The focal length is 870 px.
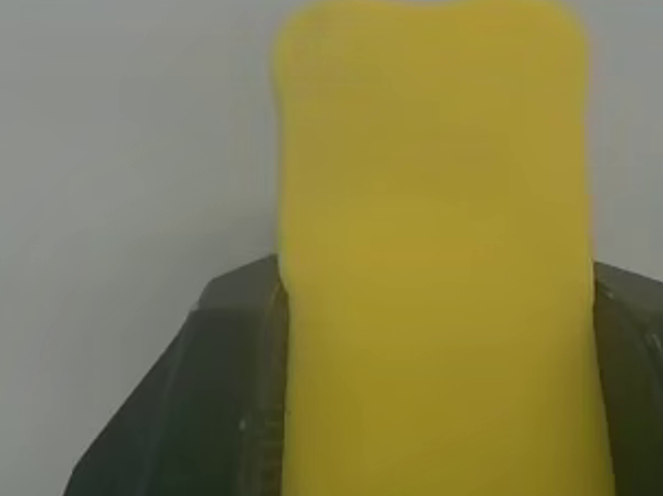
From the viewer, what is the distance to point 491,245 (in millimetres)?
89

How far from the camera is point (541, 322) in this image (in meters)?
0.08

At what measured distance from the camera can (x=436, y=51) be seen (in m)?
0.10

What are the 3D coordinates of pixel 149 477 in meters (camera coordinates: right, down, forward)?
(-0.013, 0.017, 0.065)

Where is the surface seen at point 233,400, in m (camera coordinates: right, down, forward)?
(-0.008, 0.012, 0.071)

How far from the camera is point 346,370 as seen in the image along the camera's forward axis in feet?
0.28

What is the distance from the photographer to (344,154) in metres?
0.10

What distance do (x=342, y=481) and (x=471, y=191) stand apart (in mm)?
33

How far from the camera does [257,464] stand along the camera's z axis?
0.07 metres

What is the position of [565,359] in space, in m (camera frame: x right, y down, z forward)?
(0.023, 0.011, 0.082)

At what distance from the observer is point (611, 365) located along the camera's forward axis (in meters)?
0.08

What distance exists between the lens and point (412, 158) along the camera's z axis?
0.311 ft

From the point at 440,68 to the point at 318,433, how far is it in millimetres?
44

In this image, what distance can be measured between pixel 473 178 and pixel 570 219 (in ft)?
0.04

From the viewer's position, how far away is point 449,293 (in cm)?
8.7

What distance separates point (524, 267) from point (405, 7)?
1.38 inches

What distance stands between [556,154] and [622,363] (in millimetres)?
26

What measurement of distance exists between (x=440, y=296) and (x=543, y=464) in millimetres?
19
